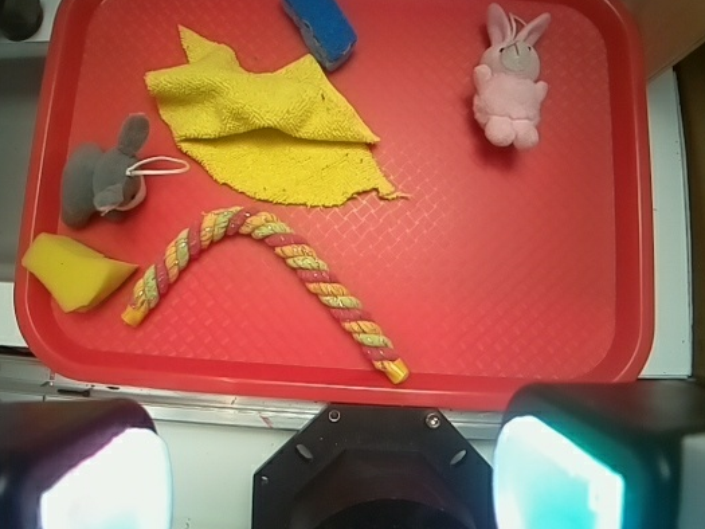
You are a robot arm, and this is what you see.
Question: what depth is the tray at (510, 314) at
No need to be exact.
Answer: Estimated at 30 cm.

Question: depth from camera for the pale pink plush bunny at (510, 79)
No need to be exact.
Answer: 30 cm.

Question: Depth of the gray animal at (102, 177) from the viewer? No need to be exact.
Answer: Depth: 26 cm.

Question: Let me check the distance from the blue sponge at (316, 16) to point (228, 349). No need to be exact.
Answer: About 24 cm, straight-line.

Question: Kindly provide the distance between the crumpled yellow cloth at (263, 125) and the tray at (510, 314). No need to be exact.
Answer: Roughly 21 cm in a straight line.

